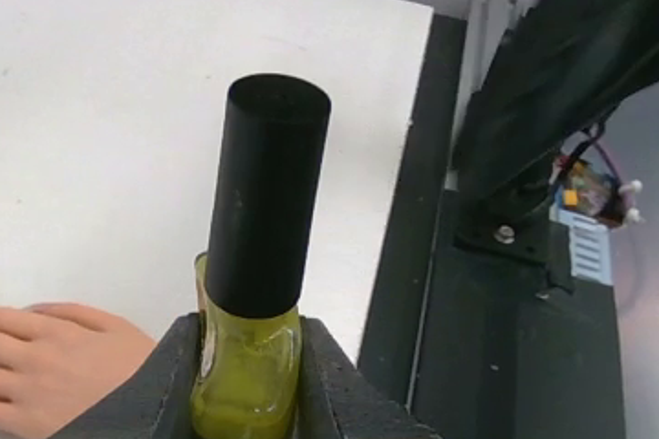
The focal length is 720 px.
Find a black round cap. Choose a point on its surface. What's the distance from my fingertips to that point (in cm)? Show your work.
Where the fingertips would meet: pixel (250, 333), depth: about 14.9 cm
Black round cap: pixel (277, 112), depth: about 9.6 cm
Ahead = object depth - fingertip depth = 9.6 - 14.9 = -5.3 cm
Right of the fingertips: about 0.4 cm
Down from the fingertips: about -3.6 cm
Distance = sqrt(ahead^2 + right^2 + down^2) = sqrt((-5.3)^2 + 0.4^2 + (-3.6)^2) = 6.4 cm
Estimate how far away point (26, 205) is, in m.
0.51
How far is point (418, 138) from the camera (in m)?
0.61
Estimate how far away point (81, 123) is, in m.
0.58
